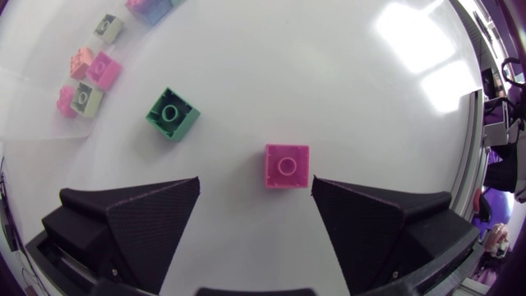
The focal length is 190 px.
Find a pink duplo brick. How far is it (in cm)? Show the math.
Pixel: (285, 156)
Opposite edges: (286, 145), (286, 187)
Span in pixels = 187 − 145 = 42 px
Physical span ≈ 3.0 cm
Distance from the camera = focal length × physical span / span in pixels = 190 × 3.0 / 42 = 13.6 cm
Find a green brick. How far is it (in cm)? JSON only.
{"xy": [173, 116], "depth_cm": 14.0}
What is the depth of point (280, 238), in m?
0.144
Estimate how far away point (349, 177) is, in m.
0.151
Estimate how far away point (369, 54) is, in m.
0.165
